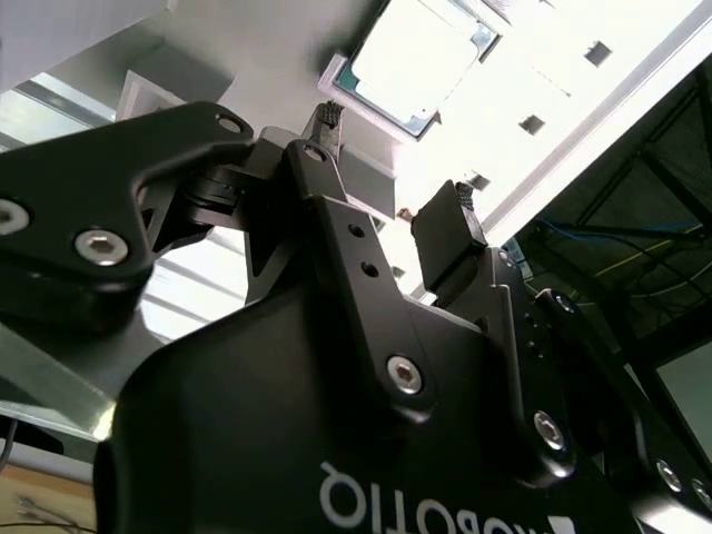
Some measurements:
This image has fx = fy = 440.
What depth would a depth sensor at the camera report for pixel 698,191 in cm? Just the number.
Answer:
114.4
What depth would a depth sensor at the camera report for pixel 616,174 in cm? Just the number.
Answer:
111.7
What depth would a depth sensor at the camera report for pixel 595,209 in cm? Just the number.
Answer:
118.2
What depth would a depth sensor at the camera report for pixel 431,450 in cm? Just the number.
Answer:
7.1
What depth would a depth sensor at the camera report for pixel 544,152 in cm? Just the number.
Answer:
23.3
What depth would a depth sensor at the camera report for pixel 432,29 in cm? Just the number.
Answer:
18.1
